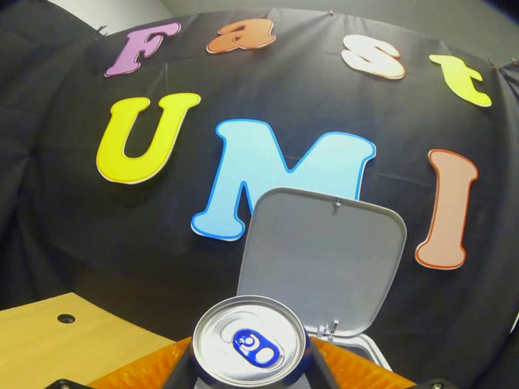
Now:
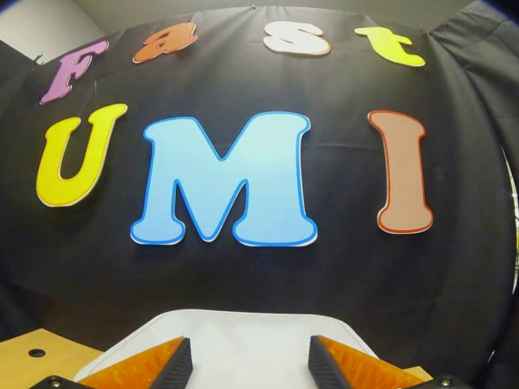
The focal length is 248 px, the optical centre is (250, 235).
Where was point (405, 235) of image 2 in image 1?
[436, 270]
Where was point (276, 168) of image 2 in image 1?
[338, 189]
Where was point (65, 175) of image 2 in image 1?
[129, 153]
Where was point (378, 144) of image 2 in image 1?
[433, 183]
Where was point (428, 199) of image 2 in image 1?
[465, 240]
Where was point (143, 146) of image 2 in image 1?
[214, 141]
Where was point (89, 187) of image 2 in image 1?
[154, 171]
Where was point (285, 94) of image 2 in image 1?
[355, 116]
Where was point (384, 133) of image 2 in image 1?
[440, 173]
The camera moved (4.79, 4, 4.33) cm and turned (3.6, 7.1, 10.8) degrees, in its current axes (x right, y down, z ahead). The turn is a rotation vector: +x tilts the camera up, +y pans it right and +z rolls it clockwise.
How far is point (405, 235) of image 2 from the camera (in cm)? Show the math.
Same point in image 1: (436, 270)
Lens distortion: too large to triangulate
Estimated depth ~ 43.6 cm
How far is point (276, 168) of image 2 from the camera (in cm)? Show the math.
Same point in image 1: (338, 189)
Lens distortion: too large to triangulate
Estimated depth ~ 43.6 cm
